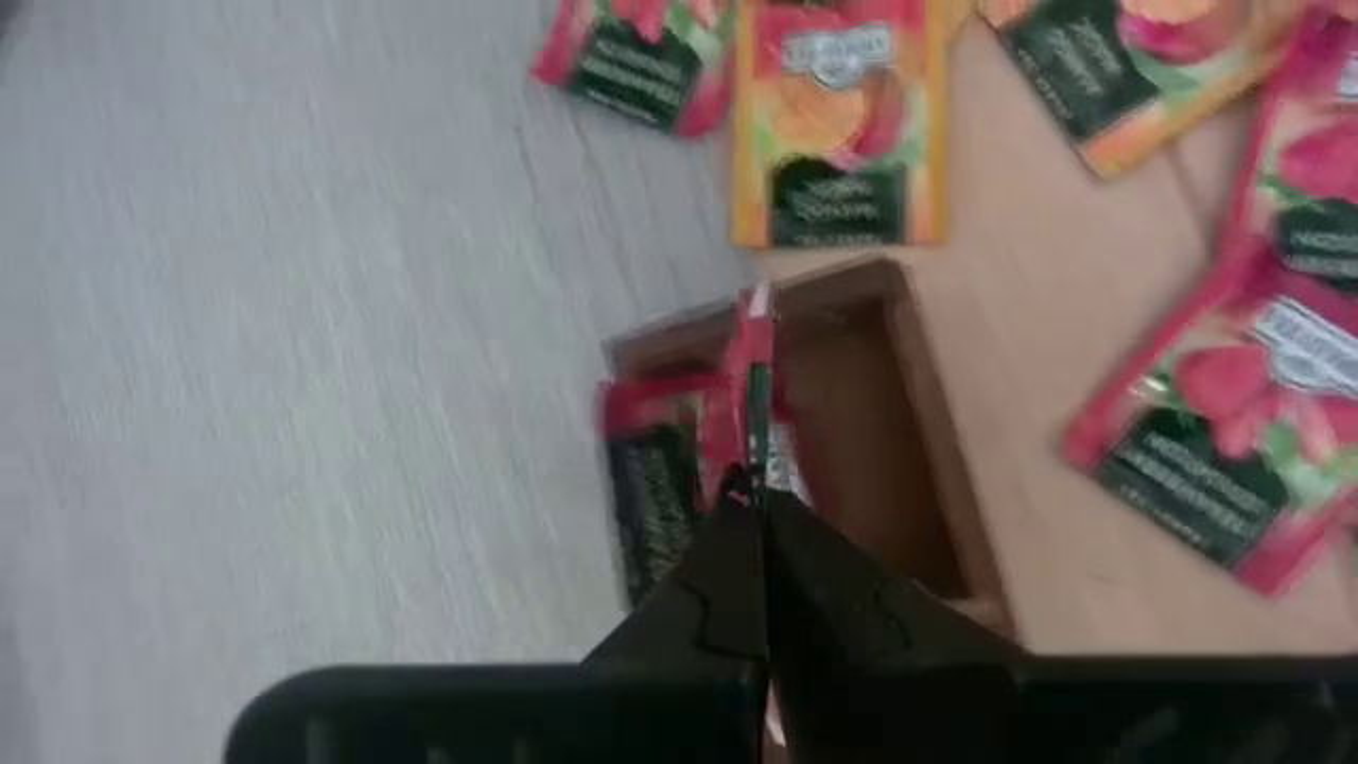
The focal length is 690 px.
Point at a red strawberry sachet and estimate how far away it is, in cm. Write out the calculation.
Pixel: (633, 54)
Edges: (533, 68), (730, 68)
Apparent span = 730 − 533 = 197 px
Actual span ≈ 6.9 cm
Depth = focal length × actual span / apparent span = 690 × 6.9 / 197 = 24.2 cm
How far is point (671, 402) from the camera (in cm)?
15.9
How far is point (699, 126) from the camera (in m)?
0.225
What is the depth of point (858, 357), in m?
0.213
